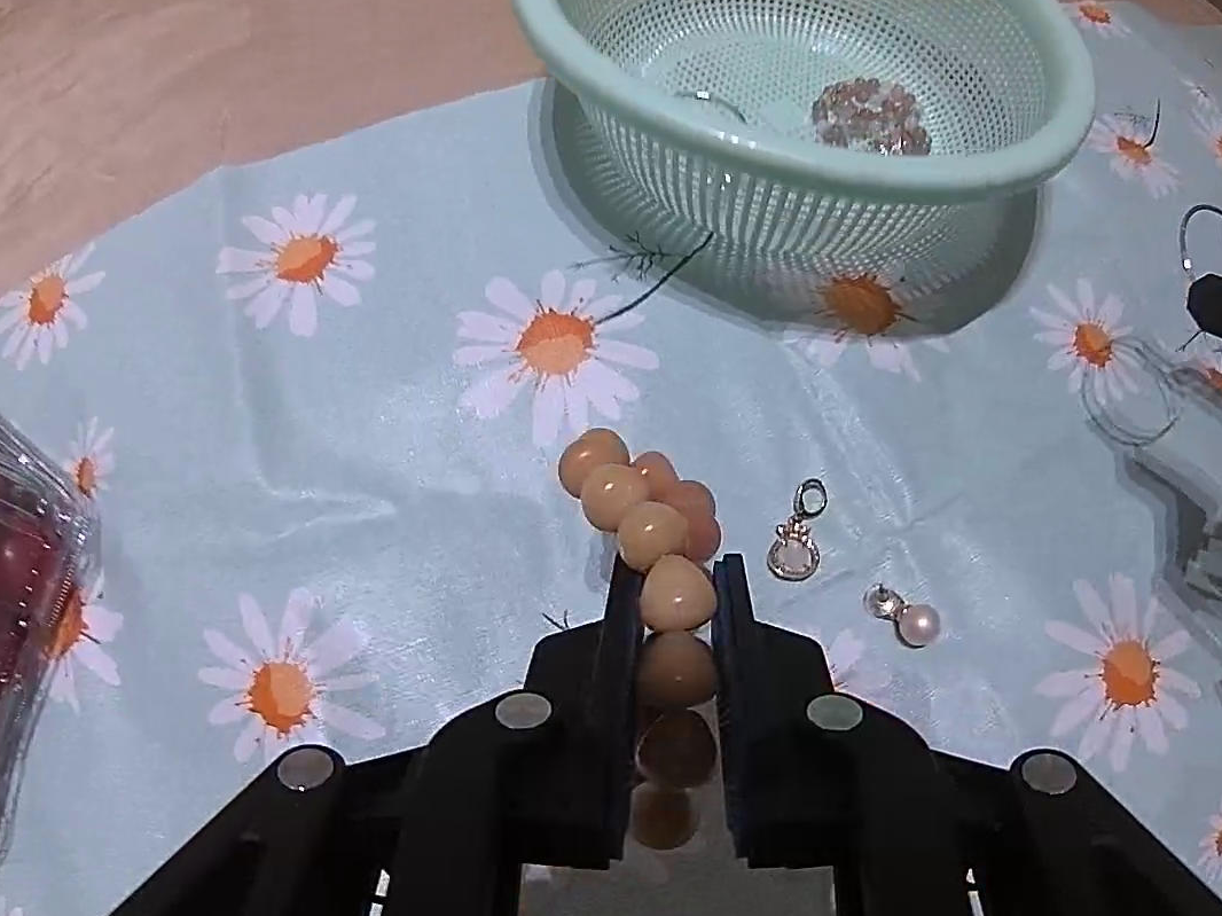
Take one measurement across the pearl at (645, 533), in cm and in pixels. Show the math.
Real size: about 1.2 cm
Edge pixels: (619, 550), (681, 513)
Size in pixels = sqrt((681 - 619)^2 + (550 - 513)^2) = 72 px
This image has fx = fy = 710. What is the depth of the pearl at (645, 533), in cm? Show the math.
Depth = focal length * real size / size in pixels = 710 * 1.2 / 72 = 11.8 cm
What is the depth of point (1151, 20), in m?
0.378
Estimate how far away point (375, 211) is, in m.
0.234
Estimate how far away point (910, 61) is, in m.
0.293
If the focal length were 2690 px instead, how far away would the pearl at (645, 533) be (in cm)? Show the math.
Depth = focal length * real size / size in pixels = 2690 * 1.2 / 72 = 44.8 cm
